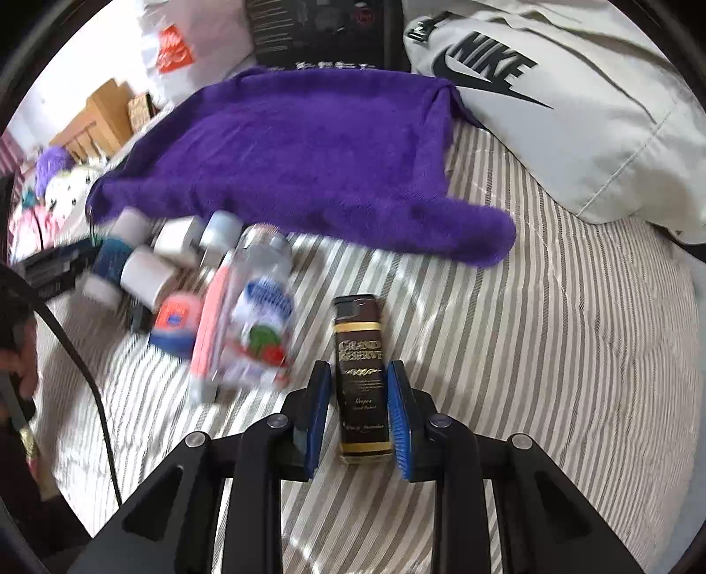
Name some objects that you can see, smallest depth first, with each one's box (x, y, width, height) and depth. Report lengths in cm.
1. pink tube: [190, 266, 41, 112], 10.5 cm
2. clear plastic bottle: [214, 224, 80, 163], 11.0 cm
3. purple towel: [88, 68, 428, 198], 18.7 cm

